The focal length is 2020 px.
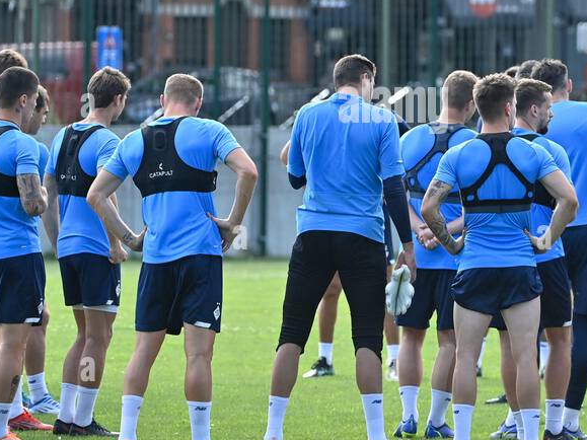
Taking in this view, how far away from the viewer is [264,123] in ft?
82.4

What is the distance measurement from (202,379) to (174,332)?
29 cm

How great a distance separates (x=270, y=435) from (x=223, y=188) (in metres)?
14.8

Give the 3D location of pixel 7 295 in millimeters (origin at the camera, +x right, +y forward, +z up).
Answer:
(-1485, 10636, -391)

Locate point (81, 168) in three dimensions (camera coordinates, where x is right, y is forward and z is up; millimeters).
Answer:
(-1177, 11326, 286)

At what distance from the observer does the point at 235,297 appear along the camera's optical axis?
1996 cm

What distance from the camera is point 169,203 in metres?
10.4

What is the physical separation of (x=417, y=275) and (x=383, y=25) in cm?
1430

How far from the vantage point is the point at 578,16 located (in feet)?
99.7

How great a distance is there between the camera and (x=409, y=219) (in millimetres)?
10223

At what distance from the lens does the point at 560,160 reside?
10712mm

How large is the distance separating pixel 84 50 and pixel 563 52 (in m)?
6.55

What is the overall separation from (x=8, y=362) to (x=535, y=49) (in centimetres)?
1792

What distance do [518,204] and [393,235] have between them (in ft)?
22.2

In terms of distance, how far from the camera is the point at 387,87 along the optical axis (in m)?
25.4

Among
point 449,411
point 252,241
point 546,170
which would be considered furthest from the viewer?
point 252,241

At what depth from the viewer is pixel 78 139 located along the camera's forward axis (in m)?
11.4

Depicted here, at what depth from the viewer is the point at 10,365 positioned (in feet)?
34.7

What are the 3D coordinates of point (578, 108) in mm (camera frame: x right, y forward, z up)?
(1625, 11482, 633)

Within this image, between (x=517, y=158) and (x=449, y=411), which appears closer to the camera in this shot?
(x=517, y=158)

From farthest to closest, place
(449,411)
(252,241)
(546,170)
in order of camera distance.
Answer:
(252,241) → (449,411) → (546,170)

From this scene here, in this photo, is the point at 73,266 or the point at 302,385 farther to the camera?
the point at 302,385

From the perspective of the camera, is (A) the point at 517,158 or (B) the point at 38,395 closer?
(A) the point at 517,158
